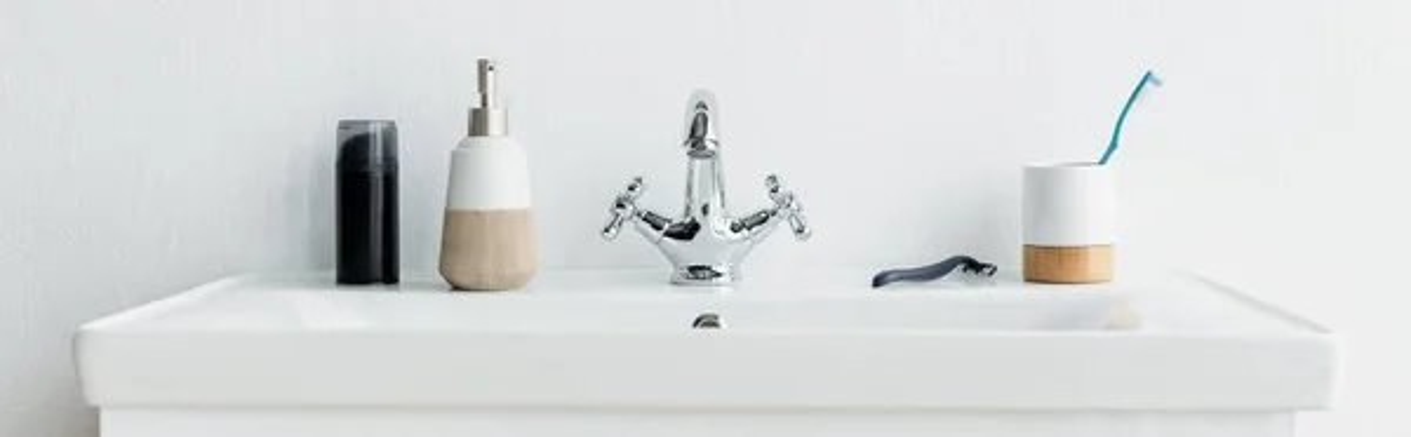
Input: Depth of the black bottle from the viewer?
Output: 2.24 metres
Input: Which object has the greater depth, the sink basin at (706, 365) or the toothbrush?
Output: the toothbrush
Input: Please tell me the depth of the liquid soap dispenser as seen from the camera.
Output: 2.18 metres
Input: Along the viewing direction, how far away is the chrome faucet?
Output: 2.25 metres
